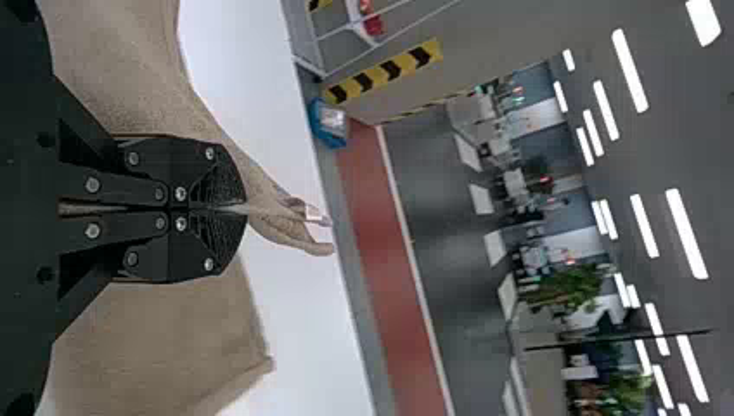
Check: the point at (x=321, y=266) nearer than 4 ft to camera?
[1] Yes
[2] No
1
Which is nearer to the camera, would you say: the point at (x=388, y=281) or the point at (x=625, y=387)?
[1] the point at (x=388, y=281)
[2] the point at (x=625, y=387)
1
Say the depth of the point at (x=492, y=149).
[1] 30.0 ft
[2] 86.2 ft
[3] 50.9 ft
1
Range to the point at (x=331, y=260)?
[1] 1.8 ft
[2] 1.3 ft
1
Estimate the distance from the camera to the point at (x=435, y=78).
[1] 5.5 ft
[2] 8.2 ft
2
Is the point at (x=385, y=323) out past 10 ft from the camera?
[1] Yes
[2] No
2
